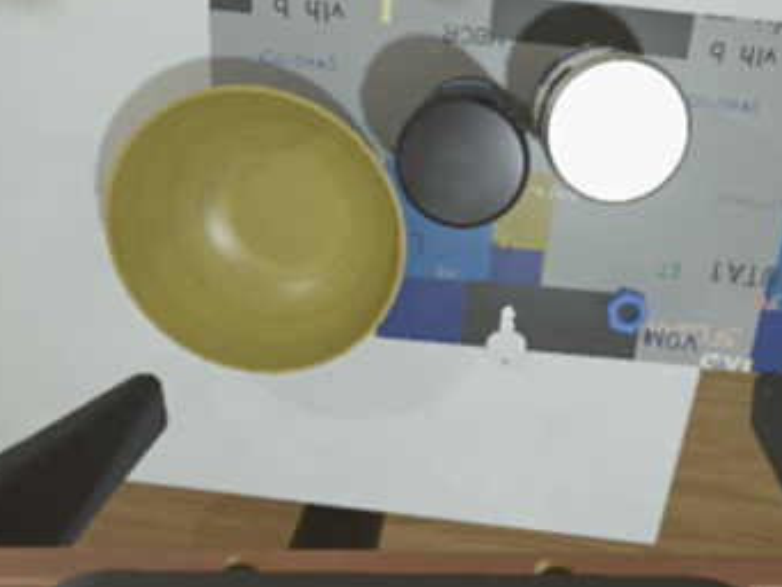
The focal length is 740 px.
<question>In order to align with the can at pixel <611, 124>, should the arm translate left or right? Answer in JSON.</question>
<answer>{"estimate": "right"}</answer>
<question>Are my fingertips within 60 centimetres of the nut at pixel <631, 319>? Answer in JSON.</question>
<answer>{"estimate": true}</answer>
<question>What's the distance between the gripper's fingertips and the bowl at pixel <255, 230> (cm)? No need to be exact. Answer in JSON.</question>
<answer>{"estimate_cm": 38}</answer>
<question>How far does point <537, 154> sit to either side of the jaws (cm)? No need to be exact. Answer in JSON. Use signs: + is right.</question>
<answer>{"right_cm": 2}</answer>
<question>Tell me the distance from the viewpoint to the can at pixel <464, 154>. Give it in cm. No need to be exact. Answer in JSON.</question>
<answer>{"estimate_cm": 35}</answer>
